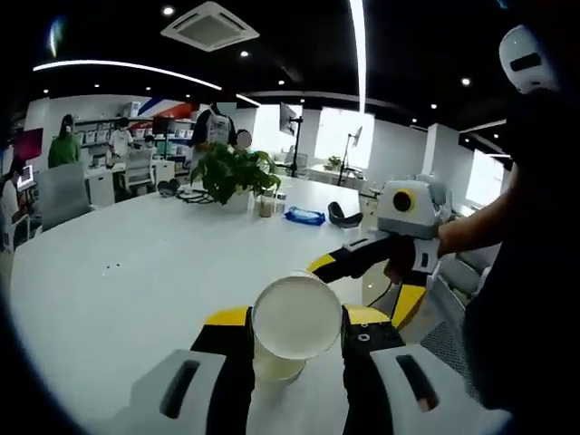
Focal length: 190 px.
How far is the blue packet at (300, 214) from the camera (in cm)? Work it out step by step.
Actual size: about 16.4 cm
Opposite edges: (287, 212), (324, 220)
Apparent size = sqrt((324 - 287)^2 + (220 - 212)^2) = 38 px
Depth = focal length * actual size / apparent size = 190 * 16.4 / 38 = 82.0 cm
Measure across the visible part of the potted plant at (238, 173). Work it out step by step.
Actual size: about 26.7 cm
Opposite edges: (218, 202), (255, 151)
Apparent size = sqrt((255 - 218)^2 + (202 - 151)^2) = 63 px
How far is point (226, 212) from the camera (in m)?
0.811
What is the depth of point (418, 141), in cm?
434.7
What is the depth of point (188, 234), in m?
0.575
